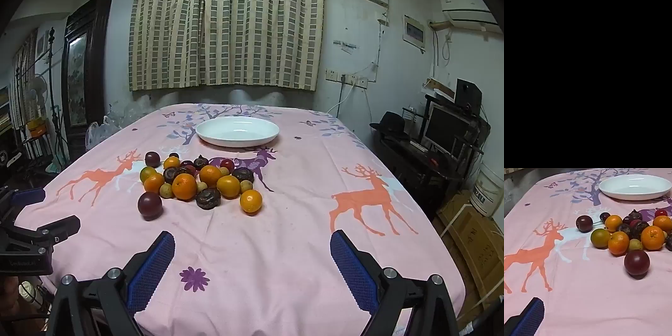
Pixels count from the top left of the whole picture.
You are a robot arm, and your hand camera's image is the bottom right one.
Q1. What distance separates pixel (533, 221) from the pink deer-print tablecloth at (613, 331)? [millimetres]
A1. 394

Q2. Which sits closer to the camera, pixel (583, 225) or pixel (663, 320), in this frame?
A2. pixel (663, 320)

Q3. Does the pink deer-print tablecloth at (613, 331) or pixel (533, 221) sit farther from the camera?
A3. pixel (533, 221)

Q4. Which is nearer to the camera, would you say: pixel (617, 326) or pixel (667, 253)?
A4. pixel (617, 326)

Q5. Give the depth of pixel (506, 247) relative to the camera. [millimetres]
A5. 387

